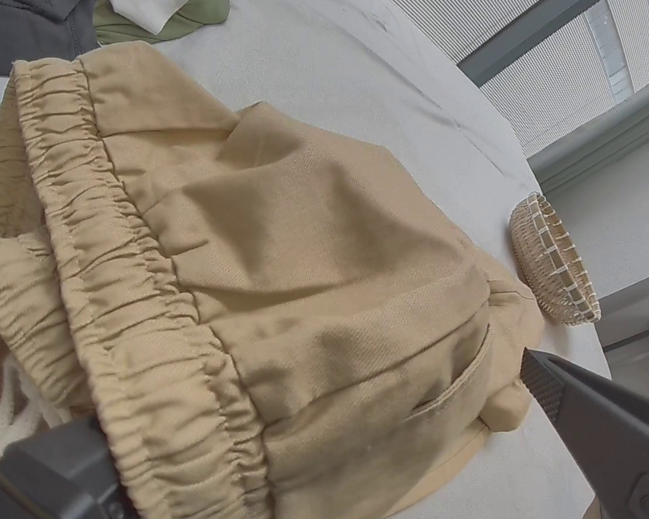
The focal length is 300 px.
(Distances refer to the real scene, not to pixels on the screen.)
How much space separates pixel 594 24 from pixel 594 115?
1.912 feet

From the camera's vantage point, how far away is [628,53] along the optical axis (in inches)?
31.57

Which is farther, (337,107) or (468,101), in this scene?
(468,101)

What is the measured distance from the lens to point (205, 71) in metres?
0.21

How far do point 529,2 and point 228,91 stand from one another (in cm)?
146.8

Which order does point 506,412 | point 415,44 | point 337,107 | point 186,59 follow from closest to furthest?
point 186,59 → point 506,412 → point 337,107 → point 415,44

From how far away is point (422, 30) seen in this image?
3.316ft

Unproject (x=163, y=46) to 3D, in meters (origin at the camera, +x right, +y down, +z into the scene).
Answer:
(-0.134, -0.160, 0.193)

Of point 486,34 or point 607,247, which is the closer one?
point 486,34

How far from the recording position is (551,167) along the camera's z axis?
1408 mm

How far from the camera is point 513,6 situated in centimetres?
85.1

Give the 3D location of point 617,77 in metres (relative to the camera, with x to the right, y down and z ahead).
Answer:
(1.503, -0.894, 0.930)

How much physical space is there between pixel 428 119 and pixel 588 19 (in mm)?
1254

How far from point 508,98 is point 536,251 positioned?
1.24 meters

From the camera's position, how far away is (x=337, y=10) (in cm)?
40.9

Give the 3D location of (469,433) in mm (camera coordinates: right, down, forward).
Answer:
(116, 153, 227)

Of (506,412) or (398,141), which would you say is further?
(398,141)

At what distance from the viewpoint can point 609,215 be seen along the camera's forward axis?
131.3 cm

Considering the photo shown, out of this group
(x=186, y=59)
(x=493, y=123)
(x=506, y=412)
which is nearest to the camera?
(x=186, y=59)

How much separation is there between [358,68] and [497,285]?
335 mm

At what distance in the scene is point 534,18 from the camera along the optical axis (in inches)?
32.74

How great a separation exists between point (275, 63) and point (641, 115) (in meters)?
1.98

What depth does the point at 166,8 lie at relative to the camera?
178 millimetres
